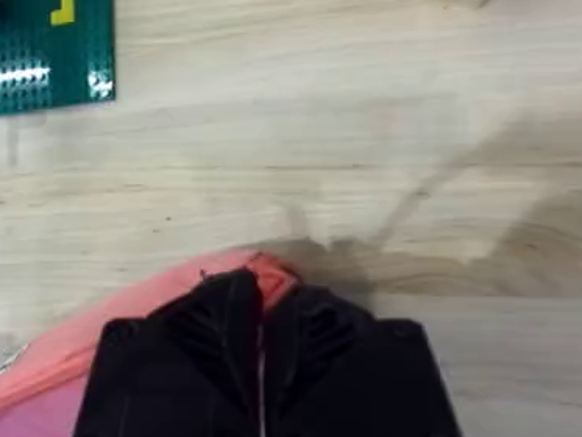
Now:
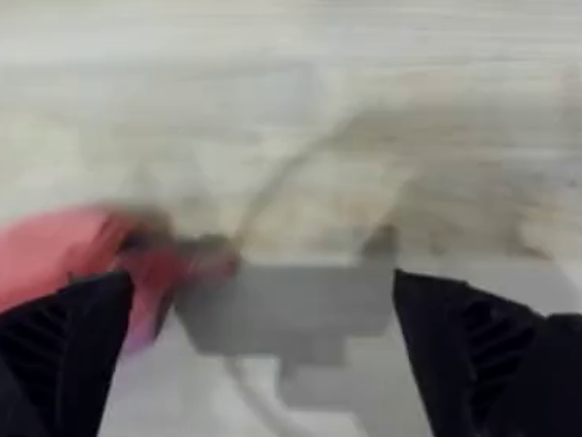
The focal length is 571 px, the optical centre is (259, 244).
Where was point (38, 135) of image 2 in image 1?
[196, 177]
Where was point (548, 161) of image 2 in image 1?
out of view
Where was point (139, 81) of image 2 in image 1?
[295, 119]
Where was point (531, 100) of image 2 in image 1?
out of view
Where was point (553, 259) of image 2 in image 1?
out of view
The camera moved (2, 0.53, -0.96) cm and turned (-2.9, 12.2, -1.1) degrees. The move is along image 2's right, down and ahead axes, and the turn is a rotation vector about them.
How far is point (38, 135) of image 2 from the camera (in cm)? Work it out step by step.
In image 1: (196, 177)
Lens distortion: small
With the camera's turn undone = (196, 177) rotated by (2.9, -12.2, 1.1) degrees = (69, 141)
Parallax in x = 69 - 38 = 31 px
Pixels from centre = 69 - 259 = -190 px
Depth = (focal length · move right - pixels from centre · move ahead) / parallax = (571 · 2 - (-190) · (-0.96)) / 31 = (1142 - 182.4) / 31 = 959.6 / 31 = 31.0 cm
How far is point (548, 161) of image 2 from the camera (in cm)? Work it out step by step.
In image 1: out of view, so can't triangulate
Estimated depth ≈ 26.3 cm
